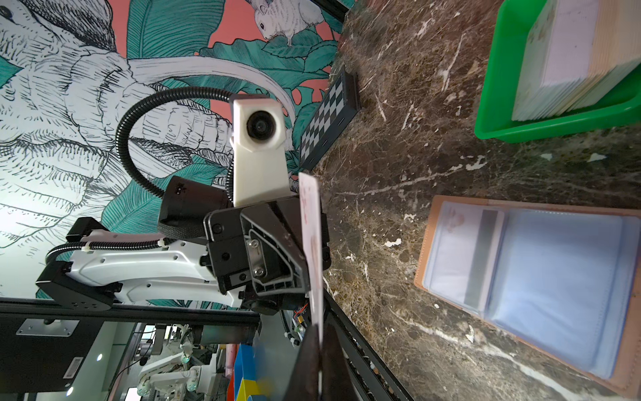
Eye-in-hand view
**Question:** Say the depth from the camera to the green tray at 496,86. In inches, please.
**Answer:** 8.2 in

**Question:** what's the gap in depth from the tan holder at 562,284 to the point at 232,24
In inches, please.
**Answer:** 18.9 in

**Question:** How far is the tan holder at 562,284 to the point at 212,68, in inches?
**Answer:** 31.3 in

